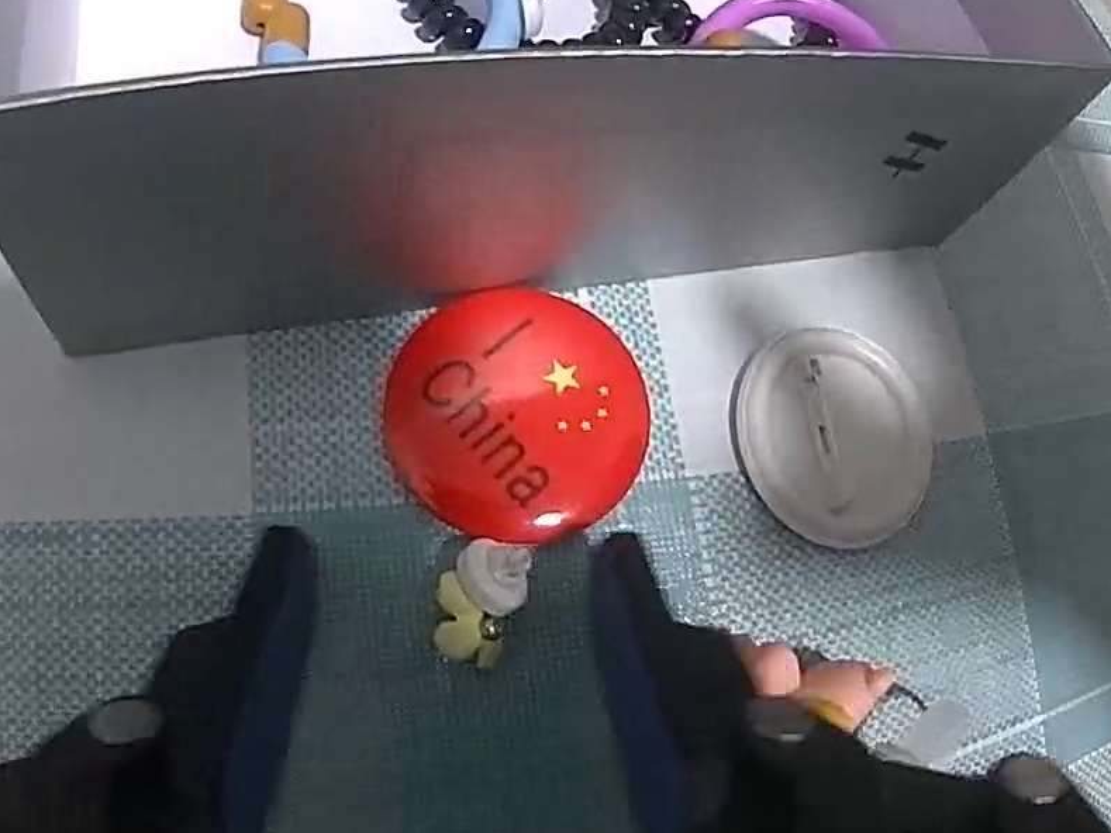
Q: Moving the grey box near <162, 190> away from the photo's centre by pulling: which side is the puller on, left or right?
A: left
Q: Of two statements, 'the grey box near <162, 190> is left of the centre' and 'the grey box near <162, 190> is right of the centre', which is true, the first or the second?
A: the first
